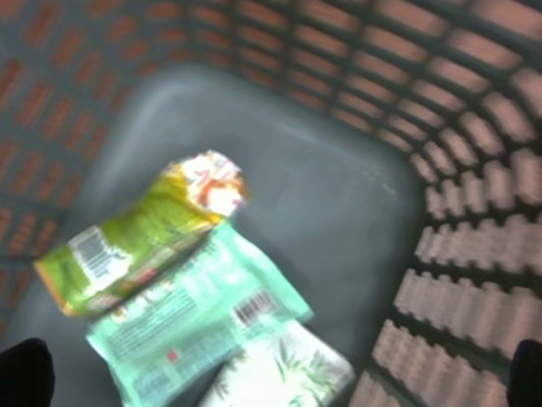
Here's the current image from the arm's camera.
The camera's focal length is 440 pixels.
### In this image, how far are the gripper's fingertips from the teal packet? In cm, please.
19.5

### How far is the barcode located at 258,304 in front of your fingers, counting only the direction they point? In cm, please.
16.2

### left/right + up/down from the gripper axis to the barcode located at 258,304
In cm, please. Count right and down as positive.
-1.0, 11.2

